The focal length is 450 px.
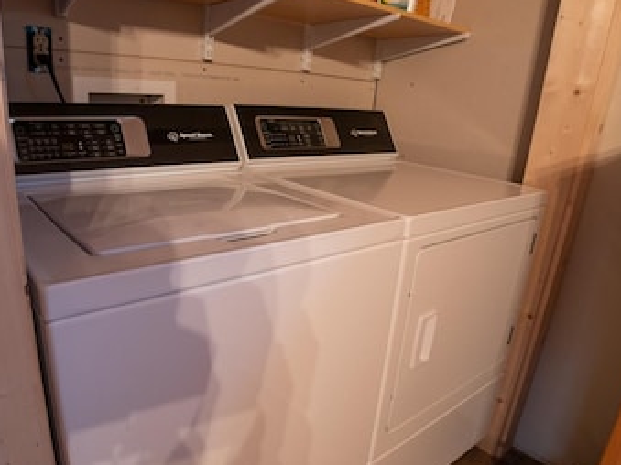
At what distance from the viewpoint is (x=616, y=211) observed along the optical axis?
1614mm

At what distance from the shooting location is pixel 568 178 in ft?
5.23

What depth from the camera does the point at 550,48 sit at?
1.59 meters

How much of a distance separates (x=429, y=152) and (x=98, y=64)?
1347 millimetres

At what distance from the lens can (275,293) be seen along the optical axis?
819 millimetres

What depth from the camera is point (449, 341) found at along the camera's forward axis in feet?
4.37

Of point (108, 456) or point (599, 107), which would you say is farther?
point (599, 107)

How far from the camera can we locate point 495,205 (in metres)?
1.31

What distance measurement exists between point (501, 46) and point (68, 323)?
177cm

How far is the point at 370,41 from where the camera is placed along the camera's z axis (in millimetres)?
2084

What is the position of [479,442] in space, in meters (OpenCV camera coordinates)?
(0.70, 0.88, 1.88)

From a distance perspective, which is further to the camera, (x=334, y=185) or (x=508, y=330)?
(x=508, y=330)

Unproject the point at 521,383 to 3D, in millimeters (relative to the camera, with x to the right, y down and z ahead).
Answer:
(821, 600, 1787)

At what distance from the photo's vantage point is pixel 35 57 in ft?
4.00

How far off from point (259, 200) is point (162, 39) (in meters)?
0.79

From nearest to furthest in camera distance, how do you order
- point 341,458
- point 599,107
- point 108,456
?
point 108,456
point 341,458
point 599,107

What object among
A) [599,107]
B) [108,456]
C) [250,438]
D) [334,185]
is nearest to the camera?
[108,456]

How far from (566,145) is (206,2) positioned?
1.30m

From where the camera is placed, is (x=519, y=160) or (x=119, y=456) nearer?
(x=119, y=456)

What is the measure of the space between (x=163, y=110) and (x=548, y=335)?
164 cm

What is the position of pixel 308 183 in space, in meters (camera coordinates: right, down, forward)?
(-0.01, -0.14, 1.31)

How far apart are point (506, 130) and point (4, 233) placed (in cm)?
172

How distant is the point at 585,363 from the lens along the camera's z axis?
1.72 meters
